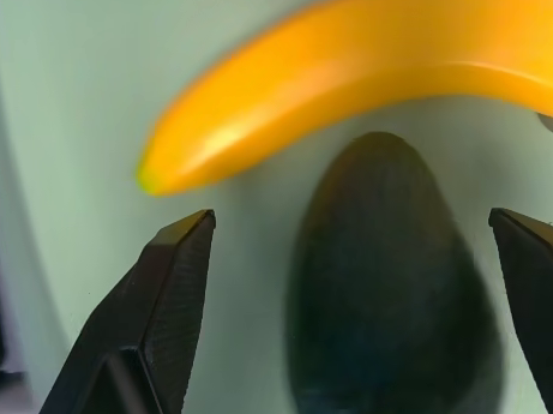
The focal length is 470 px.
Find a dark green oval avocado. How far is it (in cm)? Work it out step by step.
Location: (385, 270)
Opposite edges: (288, 281), (484, 281)
Apparent size = 484 − 288 = 196 px
True size ≈ 6.3 cm
Distance = focal length × true size ÷ apparent size = 470 × 6.3 ÷ 196 = 15.1 cm
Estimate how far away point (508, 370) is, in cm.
14.4
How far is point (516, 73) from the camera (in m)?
0.14
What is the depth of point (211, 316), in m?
0.16
